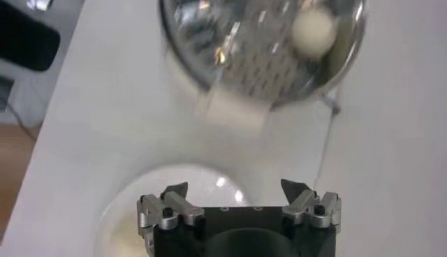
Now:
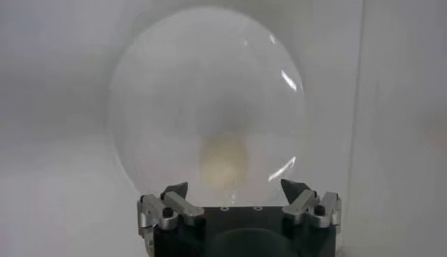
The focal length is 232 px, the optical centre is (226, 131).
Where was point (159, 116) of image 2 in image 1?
[130, 239]
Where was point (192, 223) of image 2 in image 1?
on the gripper
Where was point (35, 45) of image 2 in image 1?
[54, 180]
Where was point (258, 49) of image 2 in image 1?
[220, 192]
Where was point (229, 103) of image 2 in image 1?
hidden
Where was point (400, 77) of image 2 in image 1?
hidden
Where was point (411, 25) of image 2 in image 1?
[346, 194]
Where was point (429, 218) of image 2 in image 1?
out of view
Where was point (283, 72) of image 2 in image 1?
hidden
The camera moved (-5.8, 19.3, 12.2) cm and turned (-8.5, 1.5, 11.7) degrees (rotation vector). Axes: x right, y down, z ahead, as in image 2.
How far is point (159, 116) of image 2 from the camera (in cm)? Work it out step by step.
Same point in image 1: (130, 239)
Lens distortion: small
With the camera's turn undone = (130, 239) rotated by (8.5, -1.5, -11.7) degrees = (148, 217)
Parallax in y = 217 - 116 = 101 px
Pixels from centre = 217 - 131 = 86 px
Depth = (focal length * move down - pixels from centre * move ahead) / parallax = (232 * 19.3 - 86 * 12.2) / 101 = (4477.6 - 1049.2) / 101 = 3428.4 / 101 = 33.9 cm
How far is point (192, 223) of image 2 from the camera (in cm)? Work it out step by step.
Same point in image 1: it moves with the camera, so can't triangulate
Depth ~ 15.0 cm
